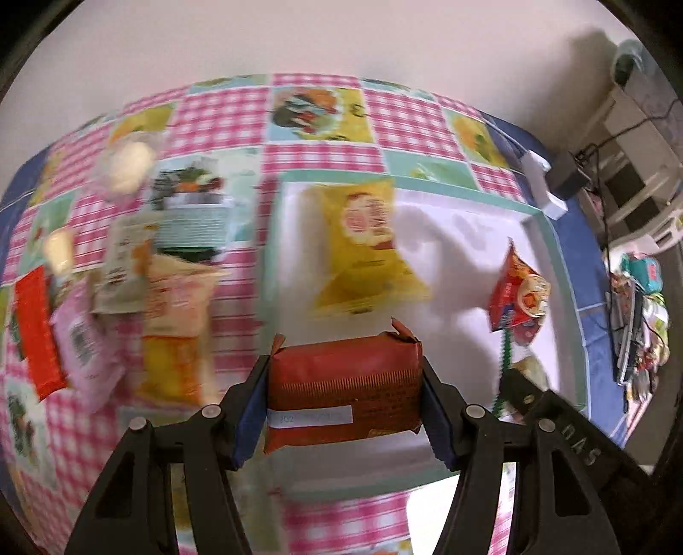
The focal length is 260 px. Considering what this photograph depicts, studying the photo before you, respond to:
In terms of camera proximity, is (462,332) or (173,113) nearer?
(462,332)

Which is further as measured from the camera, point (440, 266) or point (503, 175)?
point (503, 175)

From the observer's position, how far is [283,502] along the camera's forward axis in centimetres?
13.6

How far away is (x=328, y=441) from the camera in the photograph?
0.094 metres

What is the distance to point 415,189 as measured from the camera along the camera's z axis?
214mm

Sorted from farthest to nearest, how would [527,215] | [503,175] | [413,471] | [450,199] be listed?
[503,175] > [527,215] > [450,199] > [413,471]

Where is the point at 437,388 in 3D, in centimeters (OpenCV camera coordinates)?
(3.5, 3.4, 8.5)

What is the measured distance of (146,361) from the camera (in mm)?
126

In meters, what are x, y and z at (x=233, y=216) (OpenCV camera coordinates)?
(-0.089, -0.064, 0.201)

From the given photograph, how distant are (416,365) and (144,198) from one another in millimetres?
272

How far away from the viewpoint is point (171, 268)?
0.500ft

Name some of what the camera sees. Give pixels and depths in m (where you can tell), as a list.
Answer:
- white tray (453, 222): 0.230 m
- checked tablecloth (325, 124): 0.252 m
- pink pack (86, 350)
- yellow chip bag (363, 243): 0.151 m
- dark red snack pack (346, 384): 0.094 m

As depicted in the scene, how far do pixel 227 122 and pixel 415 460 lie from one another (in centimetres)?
37.5

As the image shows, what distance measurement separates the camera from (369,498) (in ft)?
0.478

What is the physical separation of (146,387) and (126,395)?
48mm

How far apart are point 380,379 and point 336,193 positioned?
133 millimetres

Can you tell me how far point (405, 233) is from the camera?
0.216 metres

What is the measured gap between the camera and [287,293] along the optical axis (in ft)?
0.604
